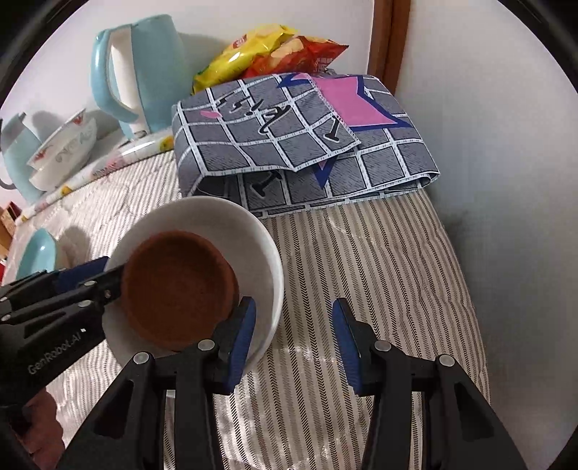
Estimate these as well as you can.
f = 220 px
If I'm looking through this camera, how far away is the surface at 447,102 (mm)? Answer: Looks like 234mm.
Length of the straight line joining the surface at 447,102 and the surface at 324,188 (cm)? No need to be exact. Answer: approx 28cm
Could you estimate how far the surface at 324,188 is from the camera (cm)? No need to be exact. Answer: 20cm.
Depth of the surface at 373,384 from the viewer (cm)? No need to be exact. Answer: 6cm or so.
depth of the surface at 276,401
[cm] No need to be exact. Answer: Around 13cm.
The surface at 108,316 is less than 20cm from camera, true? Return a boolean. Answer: True
